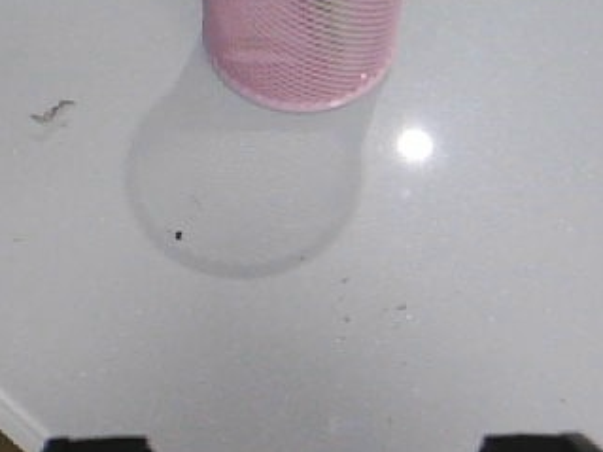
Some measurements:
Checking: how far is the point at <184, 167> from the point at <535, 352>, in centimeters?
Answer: Approx. 15.1 centimeters.
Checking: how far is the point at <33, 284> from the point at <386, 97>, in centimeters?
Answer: Approx. 15.9 centimeters.
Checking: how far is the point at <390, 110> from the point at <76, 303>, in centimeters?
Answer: Approx. 14.7 centimeters.
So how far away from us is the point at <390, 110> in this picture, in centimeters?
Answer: Approx. 38.2 centimeters.
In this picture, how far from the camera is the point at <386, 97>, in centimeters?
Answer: Approx. 38.5 centimeters.
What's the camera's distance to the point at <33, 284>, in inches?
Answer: Approx. 13.4 inches.
